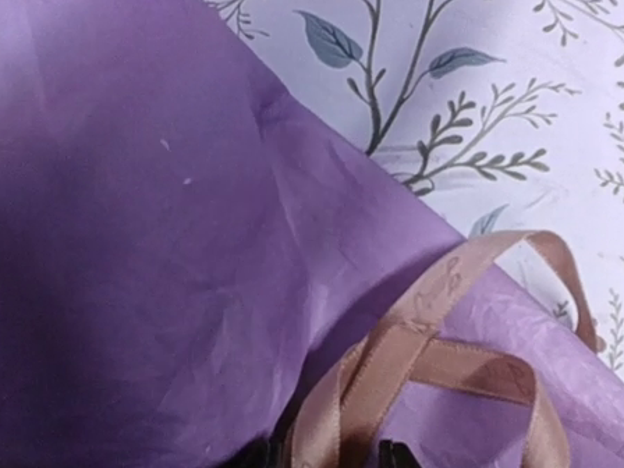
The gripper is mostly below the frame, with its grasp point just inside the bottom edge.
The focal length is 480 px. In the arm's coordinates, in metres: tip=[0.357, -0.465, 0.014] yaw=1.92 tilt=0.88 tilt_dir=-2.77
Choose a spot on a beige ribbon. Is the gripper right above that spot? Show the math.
Beige ribbon: pixel (340, 417)
Going straight down, the gripper lands at: (330, 462)
Error right in the image ≈ 0.002 m
Error up in the image ≈ 0.010 m
Image right, in the arm's axes = (cos(yaw), sin(yaw)) = (cos(1.92), sin(1.92)) = (-0.342, 0.940)
Image up, in the arm's axes = (-sin(yaw), cos(yaw)) = (-0.940, -0.342)
Move = error right × image right + error up × image up = 0.002 × (-0.342, 0.940) + 0.010 × (-0.940, -0.342) = (-0.010, -0.002) m
New position = tip + move = (0.357, -0.465) + (-0.010, -0.002) = (0.347, -0.467) m
Distance to move = √((-0.010)² + (-0.002)²) = 0.010 m
Lined up (within 0.02 m)? 0.010 < 0.02, so yes
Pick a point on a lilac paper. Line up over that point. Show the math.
Lilac paper: pixel (130, 234)
Going straight down, the gripper lands at: (330, 462)
Error right in the image ≈ -0.031 m
Error up in the image ≈ 0.036 m
Image right, in the arm's axes = (cos(yaw), sin(yaw)) = (cos(1.92), sin(1.92)) = (-0.342, 0.940)
Image up, in the arm's axes = (-sin(yaw), cos(yaw)) = (-0.940, -0.342)
Move = error right × image right + error up × image up = -0.031 × (-0.342, 0.940) + 0.036 × (-0.940, -0.342) = (-0.023, -0.041) m
New position = tip + move = (0.357, -0.465) + (-0.023, -0.041) = (0.334, -0.506) m
Distance to move = √((-0.023)² + (-0.041)²) = 0.047 m
Lined up already (within 0.02 m)? 0.047 ≥ 0.02, so no
